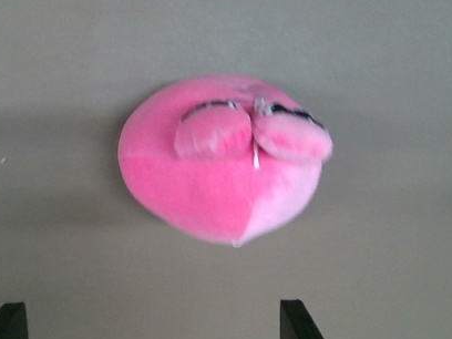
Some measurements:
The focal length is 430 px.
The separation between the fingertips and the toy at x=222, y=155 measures 13.2 cm.
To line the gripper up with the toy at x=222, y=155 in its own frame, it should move 3.8 cm right and 4.4 cm up.
